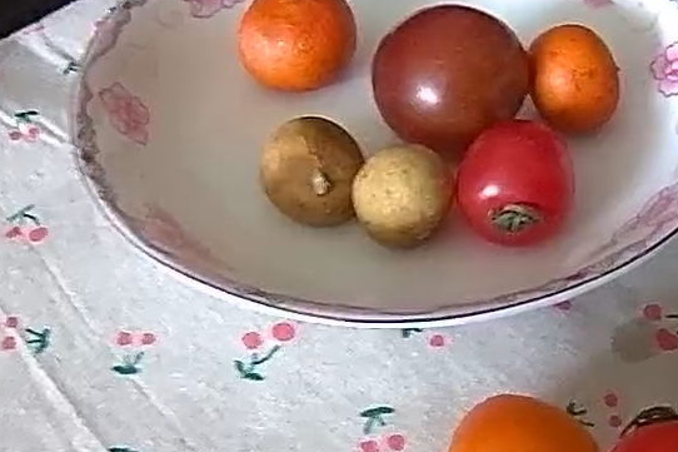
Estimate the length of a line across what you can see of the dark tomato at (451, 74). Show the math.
Actual size ≈ 4.1 cm
Opposite edges: (385, 122), (512, 30)
Size in the image = √((512 - 385)² + (122 - 30)²) = 157 px
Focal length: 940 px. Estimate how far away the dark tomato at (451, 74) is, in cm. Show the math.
Depth = focal length · actual size / size in the image = 940 · 4.1 / 157 = 24.5 cm
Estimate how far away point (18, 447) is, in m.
0.21
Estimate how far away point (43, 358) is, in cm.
22.4
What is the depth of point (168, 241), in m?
0.21
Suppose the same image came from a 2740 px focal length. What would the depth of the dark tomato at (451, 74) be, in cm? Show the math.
Depth = focal length · actual size / size in the image = 2740 · 4.1 / 157 = 71.6 cm
